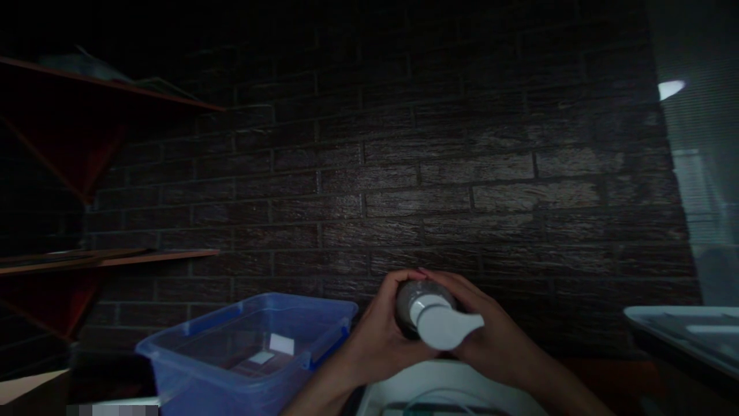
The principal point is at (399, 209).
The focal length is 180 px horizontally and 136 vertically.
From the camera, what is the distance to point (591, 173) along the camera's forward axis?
46.4cm

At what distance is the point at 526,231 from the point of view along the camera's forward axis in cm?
48.2

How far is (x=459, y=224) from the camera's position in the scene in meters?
0.507

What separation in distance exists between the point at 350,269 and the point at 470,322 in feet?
1.535

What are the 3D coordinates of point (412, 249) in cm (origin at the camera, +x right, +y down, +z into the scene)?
(3.6, 15.0, 51.9)

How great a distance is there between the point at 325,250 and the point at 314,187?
0.265 meters

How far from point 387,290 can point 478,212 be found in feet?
1.266

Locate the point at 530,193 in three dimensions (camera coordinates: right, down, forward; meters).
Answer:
(0.344, -0.057, 0.482)

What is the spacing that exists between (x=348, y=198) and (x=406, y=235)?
22.7 cm

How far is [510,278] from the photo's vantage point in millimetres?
477

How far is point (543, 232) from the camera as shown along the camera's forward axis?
18.69 inches

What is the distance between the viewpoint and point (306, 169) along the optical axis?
0.586m

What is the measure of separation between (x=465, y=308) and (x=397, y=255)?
331 mm

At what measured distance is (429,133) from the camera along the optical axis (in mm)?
535

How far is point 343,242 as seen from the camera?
0.553 metres

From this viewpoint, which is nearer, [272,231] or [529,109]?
[529,109]

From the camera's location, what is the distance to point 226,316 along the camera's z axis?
1.511ft

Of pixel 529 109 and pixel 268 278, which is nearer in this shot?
pixel 529 109

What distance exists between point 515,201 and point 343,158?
1.722ft

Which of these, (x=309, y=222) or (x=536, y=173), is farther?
(x=309, y=222)

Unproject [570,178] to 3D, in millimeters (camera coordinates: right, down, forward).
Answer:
(438, -107, 470)
